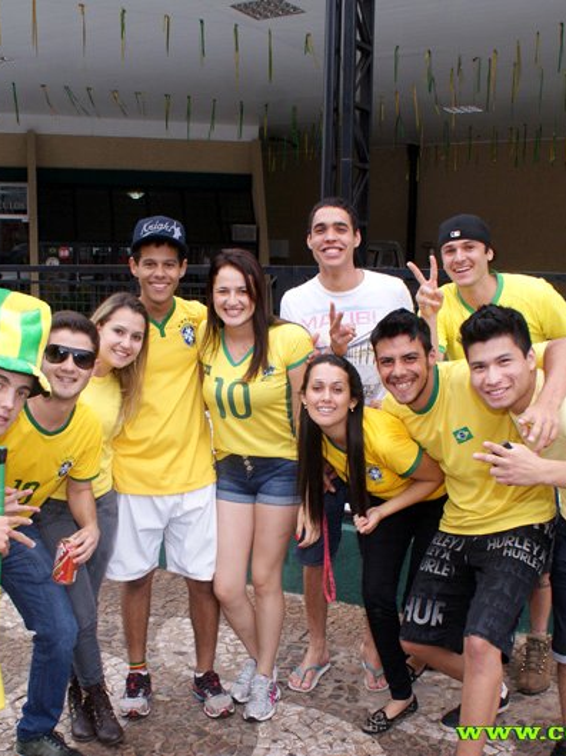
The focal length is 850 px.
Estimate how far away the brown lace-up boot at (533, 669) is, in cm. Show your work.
Edge pixels: (536, 636), (532, 695)
True size ≈ 23.3 cm
Size in the image = √((536 - 532)² + (695 - 636)²) = 59 px
Depth = focal length × true size / size in the image = 850 × 23.3 / 59 = 335.7 cm
